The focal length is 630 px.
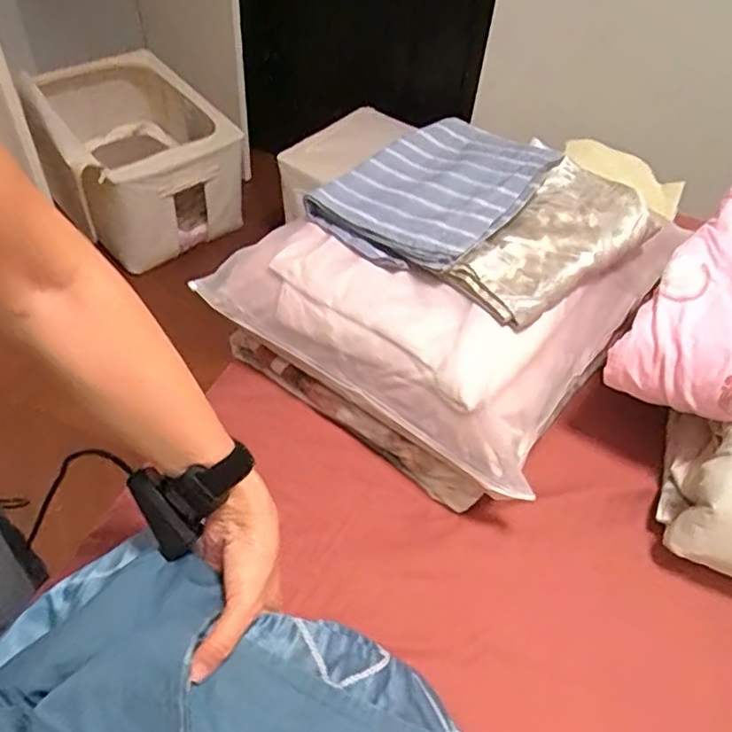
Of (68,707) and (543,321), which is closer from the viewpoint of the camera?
(68,707)

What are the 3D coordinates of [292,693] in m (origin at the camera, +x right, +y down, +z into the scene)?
(-0.052, 0.231, 0.446)

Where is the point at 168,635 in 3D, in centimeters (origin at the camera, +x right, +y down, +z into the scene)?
(-13.2, 18.1, 42.3)

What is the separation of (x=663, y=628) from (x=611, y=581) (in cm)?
6.1

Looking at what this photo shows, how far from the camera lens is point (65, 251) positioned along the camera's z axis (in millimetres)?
376

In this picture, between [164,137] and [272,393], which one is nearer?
[272,393]

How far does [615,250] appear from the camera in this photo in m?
0.726

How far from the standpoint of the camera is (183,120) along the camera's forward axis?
2.014 meters

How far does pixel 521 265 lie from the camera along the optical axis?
27.04 inches

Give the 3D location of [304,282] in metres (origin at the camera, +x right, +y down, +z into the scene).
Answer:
(-0.070, -0.095, 0.716)

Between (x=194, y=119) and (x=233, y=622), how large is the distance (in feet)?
6.176

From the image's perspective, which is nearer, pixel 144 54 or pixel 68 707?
pixel 68 707

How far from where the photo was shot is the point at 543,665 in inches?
23.21

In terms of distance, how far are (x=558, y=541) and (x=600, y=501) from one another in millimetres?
77

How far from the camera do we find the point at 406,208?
0.740 metres

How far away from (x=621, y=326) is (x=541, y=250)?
189 mm

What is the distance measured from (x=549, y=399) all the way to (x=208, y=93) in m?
1.691

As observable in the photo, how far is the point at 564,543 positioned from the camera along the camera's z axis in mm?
669

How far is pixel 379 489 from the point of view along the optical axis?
0.708 meters

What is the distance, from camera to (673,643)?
60.1 cm

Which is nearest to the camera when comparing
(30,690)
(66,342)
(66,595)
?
(66,342)

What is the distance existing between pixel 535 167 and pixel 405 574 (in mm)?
494

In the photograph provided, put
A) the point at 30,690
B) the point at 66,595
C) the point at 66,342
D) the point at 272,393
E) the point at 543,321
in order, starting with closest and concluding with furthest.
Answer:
the point at 66,342 < the point at 30,690 < the point at 66,595 < the point at 543,321 < the point at 272,393
